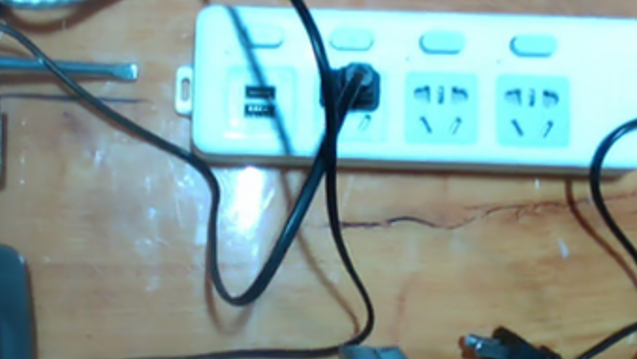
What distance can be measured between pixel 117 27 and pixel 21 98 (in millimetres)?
59

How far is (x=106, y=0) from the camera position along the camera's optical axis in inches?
16.43

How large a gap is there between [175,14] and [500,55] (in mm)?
159

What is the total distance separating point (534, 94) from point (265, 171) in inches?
5.14

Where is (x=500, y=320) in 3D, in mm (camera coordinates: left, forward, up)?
(-87, 424, -68)

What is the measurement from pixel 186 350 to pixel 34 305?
7.6 cm

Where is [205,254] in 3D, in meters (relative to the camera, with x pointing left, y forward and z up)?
(0.055, 0.410, -0.037)

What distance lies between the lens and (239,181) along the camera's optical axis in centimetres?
41.5

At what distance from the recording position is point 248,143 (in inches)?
15.35

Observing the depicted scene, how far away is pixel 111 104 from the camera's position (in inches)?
16.24

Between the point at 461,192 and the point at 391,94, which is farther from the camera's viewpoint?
the point at 461,192

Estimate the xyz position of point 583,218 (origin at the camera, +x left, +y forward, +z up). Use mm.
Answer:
(-129, 435, -19)

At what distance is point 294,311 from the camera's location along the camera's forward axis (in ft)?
1.352

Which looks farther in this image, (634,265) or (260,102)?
(634,265)

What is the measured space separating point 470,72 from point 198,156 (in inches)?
5.26

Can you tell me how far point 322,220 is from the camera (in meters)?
0.419

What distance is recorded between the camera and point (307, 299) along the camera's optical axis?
0.414 m

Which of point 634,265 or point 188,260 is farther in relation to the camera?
point 634,265

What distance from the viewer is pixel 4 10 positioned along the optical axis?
1.342 feet

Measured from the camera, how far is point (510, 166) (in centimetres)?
41.2

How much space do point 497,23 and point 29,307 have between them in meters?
0.252
